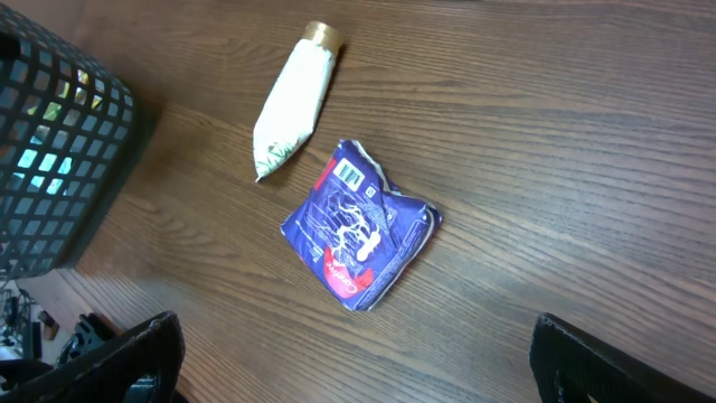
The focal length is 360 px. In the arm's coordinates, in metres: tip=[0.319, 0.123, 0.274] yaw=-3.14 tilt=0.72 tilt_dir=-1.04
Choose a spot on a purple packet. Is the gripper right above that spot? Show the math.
Purple packet: pixel (359, 230)
Where the gripper would land: (472, 284)
Error right in the image ≈ -0.094 m
Error up in the image ≈ 0.049 m
Image right, in the arm's axes = (cos(yaw), sin(yaw)) = (cos(-3.14), sin(-3.14)) = (-1.000, -0.002)
Image up, in the arm's axes = (-sin(yaw), cos(yaw)) = (0.002, -1.000)
Move = error right × image right + error up × image up = -0.094 × (-1.000, -0.002) + 0.049 × (0.002, -1.000) = (0.094, -0.049) m
Target = tip + move = (0.319, 0.123) + (0.094, -0.049) = (0.413, 0.074) m
Distance to move = √(0.094² + (-0.049)²) = 0.106 m
Lined up (within 0.02 m)? 0.106 ≥ 0.02, so no
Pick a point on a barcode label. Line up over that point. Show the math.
Barcode label: pixel (347, 171)
Where the gripper would land: (472, 284)
Error right in the image ≈ -0.108 m
Error up in the image ≈ 0.107 m
Image right, in the arm's axes = (cos(yaw), sin(yaw)) = (cos(-3.14), sin(-3.14)) = (-1.000, -0.002)
Image up, in the arm's axes = (-sin(yaw), cos(yaw)) = (0.002, -1.000)
Move = error right × image right + error up × image up = -0.108 × (-1.000, -0.002) + 0.107 × (0.002, -1.000) = (0.108, -0.107) m
Target = tip + move = (0.319, 0.123) + (0.108, -0.107) = (0.427, 0.016) m
Distance to move = √(0.108² + (-0.107)²) = 0.152 m
Lined up before moving (within 0.02 m)? 0.152 ≥ 0.02, so no
